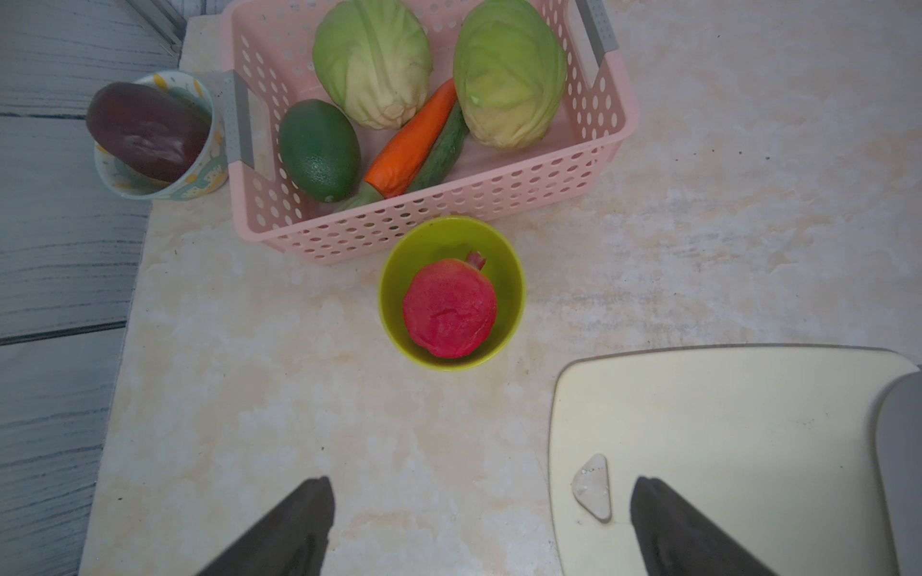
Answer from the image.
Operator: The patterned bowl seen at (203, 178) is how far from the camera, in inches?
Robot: 11.7 inches.
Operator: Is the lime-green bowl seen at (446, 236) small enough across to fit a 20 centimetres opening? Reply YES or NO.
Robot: YES.
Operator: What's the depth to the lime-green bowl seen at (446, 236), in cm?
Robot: 26.1 centimetres.
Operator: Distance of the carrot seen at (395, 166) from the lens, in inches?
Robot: 11.1 inches.
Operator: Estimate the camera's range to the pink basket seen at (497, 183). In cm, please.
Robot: 23.6 centimetres.
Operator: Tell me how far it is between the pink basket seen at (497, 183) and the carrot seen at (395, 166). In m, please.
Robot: 0.101 metres.
